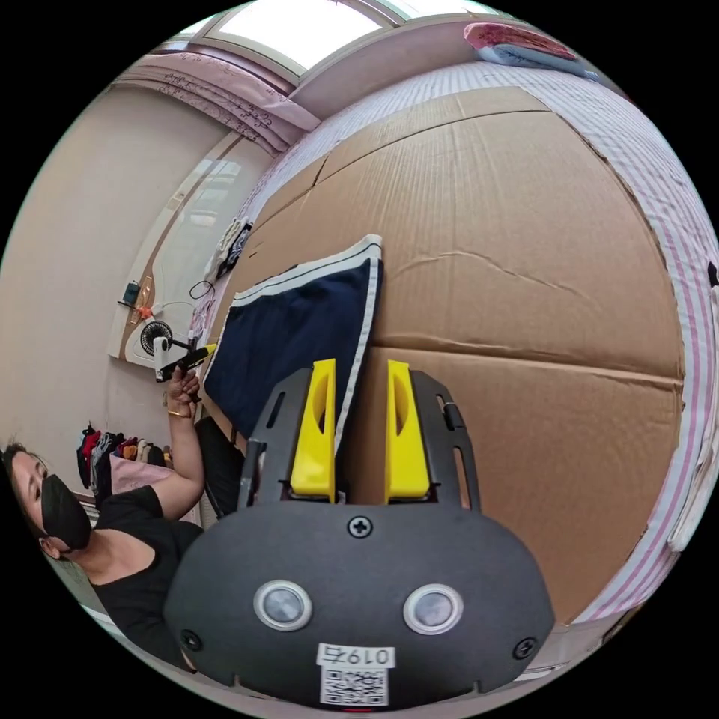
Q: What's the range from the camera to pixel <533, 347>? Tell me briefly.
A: 246 mm, roughly.
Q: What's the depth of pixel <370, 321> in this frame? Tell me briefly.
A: The camera is 415 mm from pixel <370, 321>.
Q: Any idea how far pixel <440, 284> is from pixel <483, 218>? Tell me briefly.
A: 179 mm
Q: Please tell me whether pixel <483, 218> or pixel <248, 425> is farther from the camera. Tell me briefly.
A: Pixel <248, 425> is deeper.
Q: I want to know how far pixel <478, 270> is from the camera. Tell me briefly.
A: 317 mm.
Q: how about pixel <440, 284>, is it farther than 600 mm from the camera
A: No.
